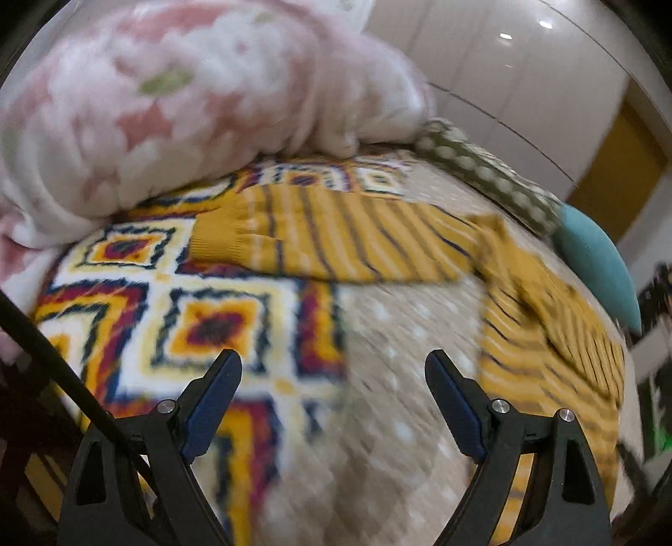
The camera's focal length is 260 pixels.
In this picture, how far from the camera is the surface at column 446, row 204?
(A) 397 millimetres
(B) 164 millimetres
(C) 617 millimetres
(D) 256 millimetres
A
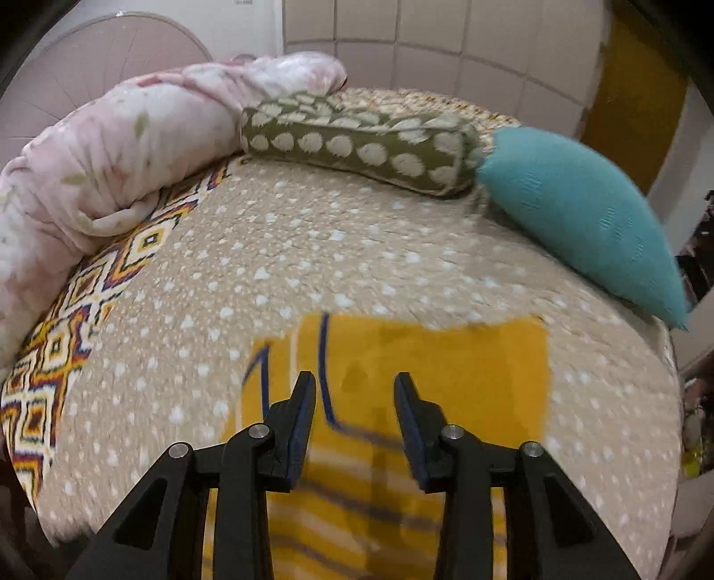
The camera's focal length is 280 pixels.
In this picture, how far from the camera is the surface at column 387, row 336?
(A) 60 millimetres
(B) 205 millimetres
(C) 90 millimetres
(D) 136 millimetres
B
